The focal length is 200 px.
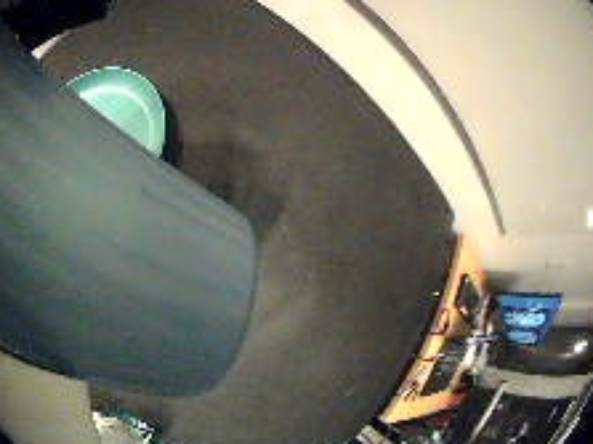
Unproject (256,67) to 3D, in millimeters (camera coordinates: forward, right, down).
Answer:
(319, -77, -296)

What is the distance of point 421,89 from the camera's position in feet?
1.242

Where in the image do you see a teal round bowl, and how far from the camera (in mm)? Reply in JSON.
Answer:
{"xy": [131, 105], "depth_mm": 226}

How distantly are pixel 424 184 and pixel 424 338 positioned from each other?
600 millimetres

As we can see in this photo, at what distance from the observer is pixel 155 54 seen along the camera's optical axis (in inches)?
9.71

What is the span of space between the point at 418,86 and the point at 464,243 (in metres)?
0.669

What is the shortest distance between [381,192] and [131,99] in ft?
1.597

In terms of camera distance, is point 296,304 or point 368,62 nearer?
point 296,304

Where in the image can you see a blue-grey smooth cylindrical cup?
(89, 261)

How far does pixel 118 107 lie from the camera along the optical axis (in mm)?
217

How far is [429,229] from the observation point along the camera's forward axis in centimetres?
43.7

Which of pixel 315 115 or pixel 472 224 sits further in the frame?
pixel 472 224

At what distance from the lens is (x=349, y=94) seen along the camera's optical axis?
394mm

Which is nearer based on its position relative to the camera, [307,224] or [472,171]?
[307,224]

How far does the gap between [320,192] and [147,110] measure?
0.316m

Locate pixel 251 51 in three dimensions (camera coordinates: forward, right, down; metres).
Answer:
(0.317, -0.091, -0.343)

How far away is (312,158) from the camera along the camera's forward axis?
1.117 ft

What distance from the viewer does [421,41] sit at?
0.281 meters

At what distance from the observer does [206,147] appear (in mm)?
277
